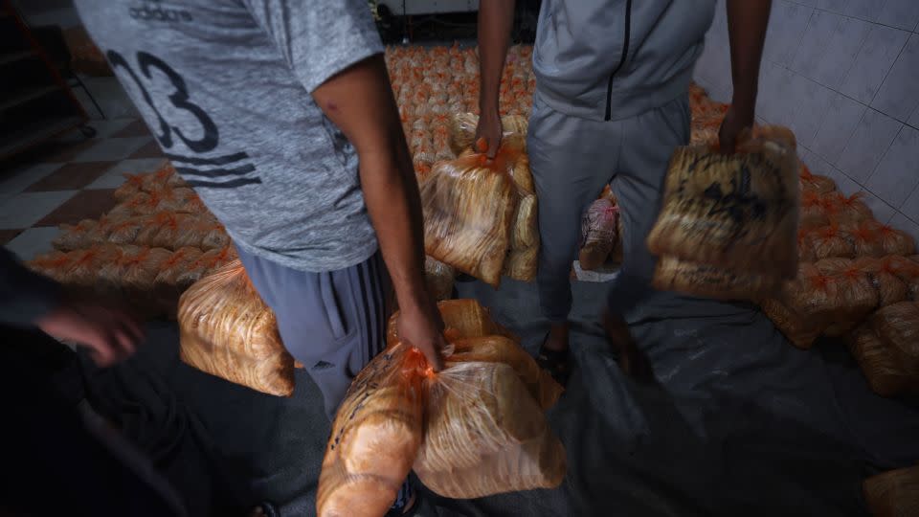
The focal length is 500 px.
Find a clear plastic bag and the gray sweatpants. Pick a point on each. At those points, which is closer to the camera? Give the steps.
Clear plastic bag: pixel (733, 205), depth ≈ 114.5 cm
Gray sweatpants: pixel (584, 180), depth ≈ 133.3 cm
Compare the depths: 114.5 < 133.3
Closer: clear plastic bag
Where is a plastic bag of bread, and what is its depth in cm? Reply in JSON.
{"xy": [484, 435], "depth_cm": 90.5}
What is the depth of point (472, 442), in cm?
91.2
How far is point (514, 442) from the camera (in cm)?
91.2
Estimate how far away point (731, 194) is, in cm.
114.9
